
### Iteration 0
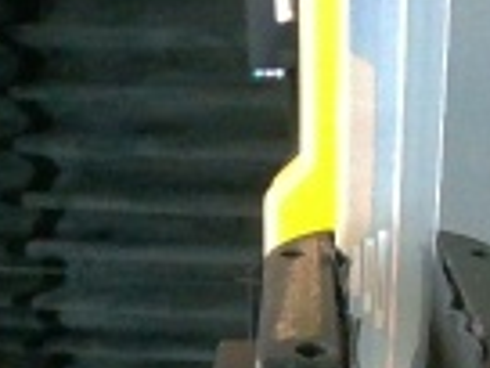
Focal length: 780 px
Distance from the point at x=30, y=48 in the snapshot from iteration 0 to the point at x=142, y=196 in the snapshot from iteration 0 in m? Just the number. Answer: 0.49

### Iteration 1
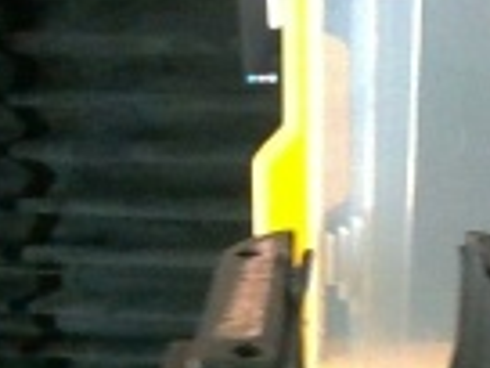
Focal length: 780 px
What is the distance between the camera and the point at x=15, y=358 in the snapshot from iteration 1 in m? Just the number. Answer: 2.36

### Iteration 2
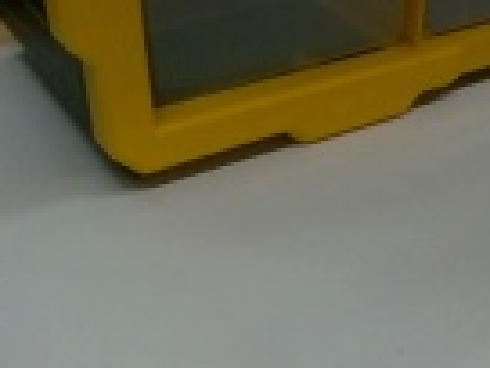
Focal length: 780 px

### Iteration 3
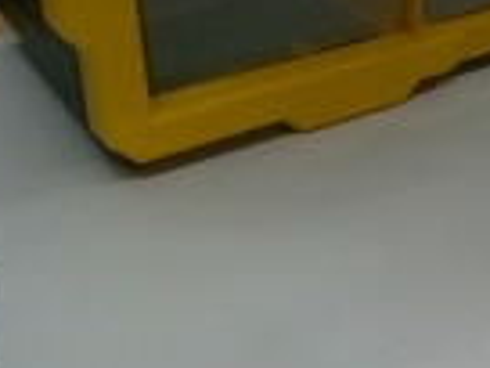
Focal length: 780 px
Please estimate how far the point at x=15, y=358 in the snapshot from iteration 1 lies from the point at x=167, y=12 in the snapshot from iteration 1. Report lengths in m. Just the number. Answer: 1.11
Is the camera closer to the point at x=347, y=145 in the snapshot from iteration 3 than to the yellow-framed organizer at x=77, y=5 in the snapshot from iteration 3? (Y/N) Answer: N
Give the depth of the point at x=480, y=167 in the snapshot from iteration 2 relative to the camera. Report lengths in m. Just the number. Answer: 0.30
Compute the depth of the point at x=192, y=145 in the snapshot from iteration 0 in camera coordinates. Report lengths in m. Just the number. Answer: 2.16
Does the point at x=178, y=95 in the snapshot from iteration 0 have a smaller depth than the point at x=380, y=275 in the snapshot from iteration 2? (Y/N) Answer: N
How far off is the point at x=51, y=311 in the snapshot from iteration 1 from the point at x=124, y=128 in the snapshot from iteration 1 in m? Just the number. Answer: 0.59
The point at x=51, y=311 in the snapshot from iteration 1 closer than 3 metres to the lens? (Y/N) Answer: Y
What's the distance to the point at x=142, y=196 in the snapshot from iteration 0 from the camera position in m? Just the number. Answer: 2.21
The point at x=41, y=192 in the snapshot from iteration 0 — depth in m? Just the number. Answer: 2.25
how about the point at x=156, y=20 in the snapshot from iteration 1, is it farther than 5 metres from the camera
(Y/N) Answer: N
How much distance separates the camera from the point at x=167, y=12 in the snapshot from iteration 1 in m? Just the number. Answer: 2.13
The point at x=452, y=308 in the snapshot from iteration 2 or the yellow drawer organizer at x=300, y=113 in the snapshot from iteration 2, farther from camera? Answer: yellow drawer organizer at x=300, y=113 in the snapshot from iteration 2
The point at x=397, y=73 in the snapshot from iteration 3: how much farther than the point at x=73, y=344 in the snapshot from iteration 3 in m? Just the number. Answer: 0.10
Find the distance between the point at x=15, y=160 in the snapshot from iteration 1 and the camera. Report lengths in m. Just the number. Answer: 2.24
